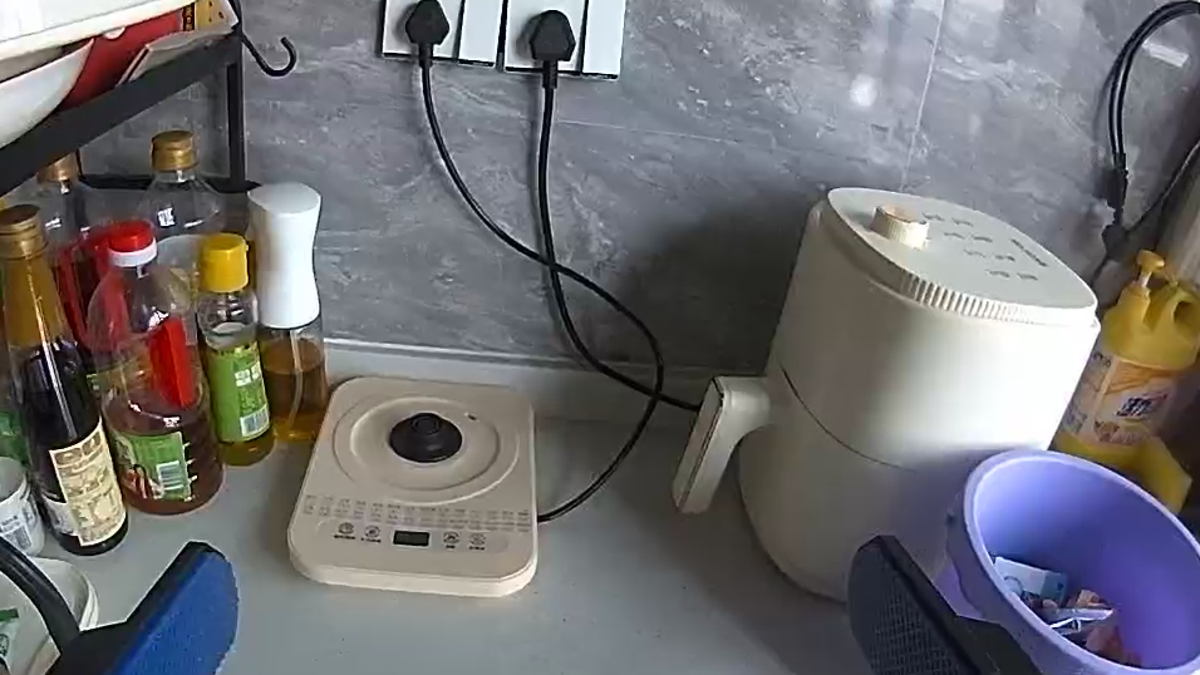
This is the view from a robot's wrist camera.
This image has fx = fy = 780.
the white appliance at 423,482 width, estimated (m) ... 0.169
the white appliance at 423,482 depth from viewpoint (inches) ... 21.7
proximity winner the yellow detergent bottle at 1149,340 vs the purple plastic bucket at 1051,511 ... purple plastic bucket
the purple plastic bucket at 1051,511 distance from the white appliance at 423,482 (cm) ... 44.4
